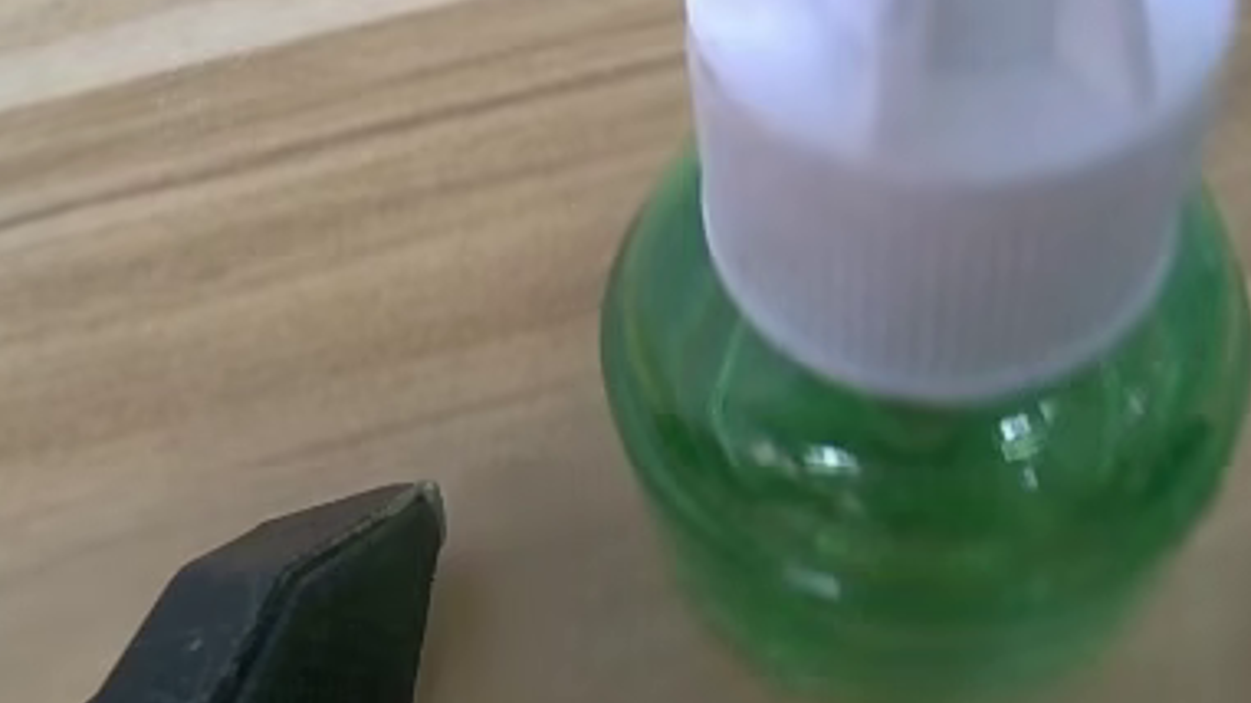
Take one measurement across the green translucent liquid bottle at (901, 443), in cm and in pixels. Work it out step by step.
Real span ≈ 4.5 cm
Endpoints: (618, 423), (1227, 466)
Apparent span = √((1227 − 618)² + (466 − 423)²) = 611 px
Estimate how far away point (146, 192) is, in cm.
12.7
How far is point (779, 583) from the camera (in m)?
0.086
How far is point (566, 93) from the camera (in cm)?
13.0
